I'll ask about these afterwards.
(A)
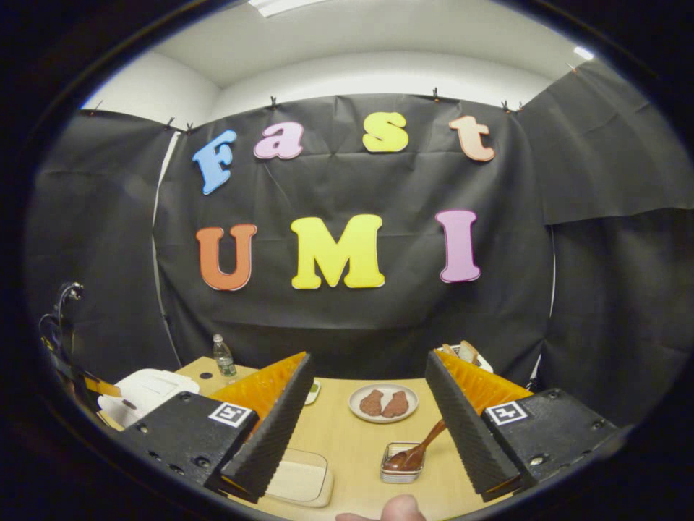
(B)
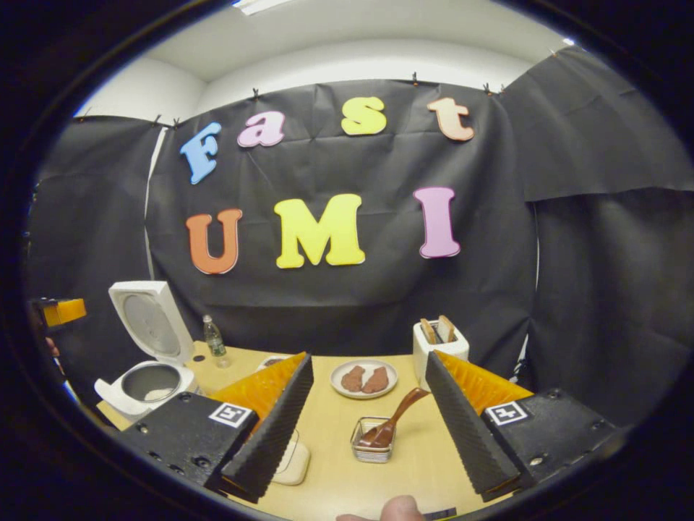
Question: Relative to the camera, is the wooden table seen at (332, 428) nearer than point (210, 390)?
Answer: yes

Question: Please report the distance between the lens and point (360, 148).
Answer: 0.87 m

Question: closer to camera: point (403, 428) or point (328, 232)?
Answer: point (403, 428)

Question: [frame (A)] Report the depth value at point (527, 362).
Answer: 0.71 m

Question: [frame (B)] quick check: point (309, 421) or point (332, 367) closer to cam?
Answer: point (309, 421)

